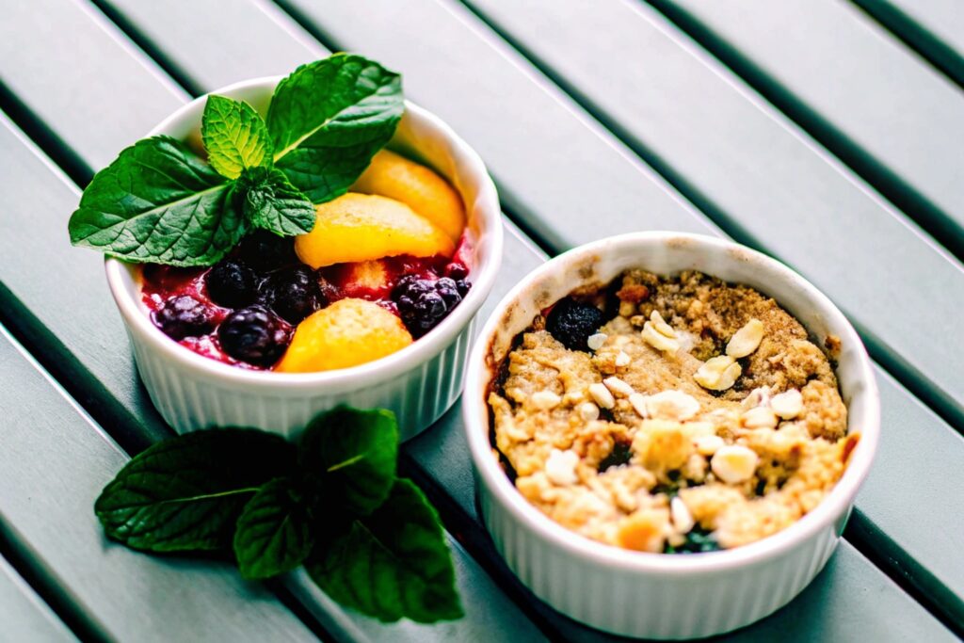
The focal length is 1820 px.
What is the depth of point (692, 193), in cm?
48.0
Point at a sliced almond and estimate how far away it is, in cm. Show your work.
Location: (672, 405)
Endpoints: (646, 404), (698, 406)
Size in the image = sqrt((698 - 646)^2 + (406 - 404)^2) = 52 px
Actual size ≈ 1.2 cm
Distance = focal length * actual size / size in the image = 1820 * 1.2 / 52 = 42.0 cm
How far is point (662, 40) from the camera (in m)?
0.509
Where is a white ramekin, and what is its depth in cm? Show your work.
Location: (320, 392)
Endpoints: (155, 403), (499, 221)
Size in the image = sqrt((499 - 155)^2 + (403 - 221)^2) = 389 px
Actual size ≈ 8.8 cm
Distance = focal length * actual size / size in the image = 1820 * 8.8 / 389 = 41.2 cm
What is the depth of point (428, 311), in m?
0.411
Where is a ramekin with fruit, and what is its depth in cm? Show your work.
Location: (298, 250)
Endpoints: (73, 242), (501, 239)
Size in the image = sqrt((501 - 73)^2 + (242 - 239)^2) = 428 px
Actual size ≈ 9.9 cm
Distance = focal length * actual size / size in the image = 1820 * 9.9 / 428 = 42.1 cm
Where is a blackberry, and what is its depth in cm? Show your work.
Location: (425, 302)
Endpoints: (398, 311), (467, 290)
Size in the image = sqrt((467 - 398)^2 + (311 - 290)^2) = 72 px
Actual size ≈ 1.6 cm
Distance = focal length * actual size / size in the image = 1820 * 1.6 / 72 = 40.4 cm
